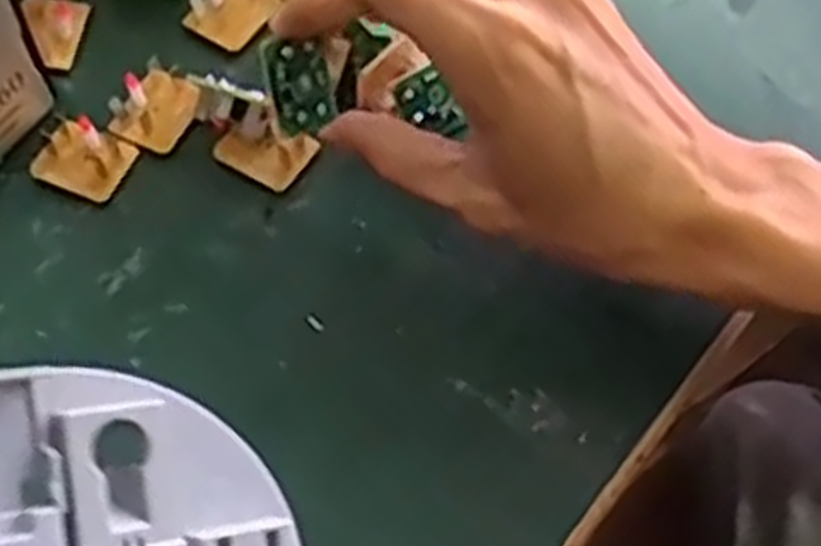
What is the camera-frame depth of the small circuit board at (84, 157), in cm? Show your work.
Opposite edges: (46, 139), (123, 181)
Physical size across the line of sight: about 3.0 cm
Apparent size = sqrt((123 - 46)^2 + (181 - 139)^2) = 88 px
Focal length: about 1190 px
Distance from the camera = focal length * physical size / apparent size = 1190 * 3.0 / 88 = 40.6 cm
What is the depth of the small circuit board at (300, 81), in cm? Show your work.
Opposite edges: (296, 39), (296, 134)
Physical size across the line of sight: about 2.9 cm
Apparent size = 134 - 39 = 95 px
Distance from the camera = focal length * physical size / apparent size = 1190 * 2.9 / 95 = 36.3 cm
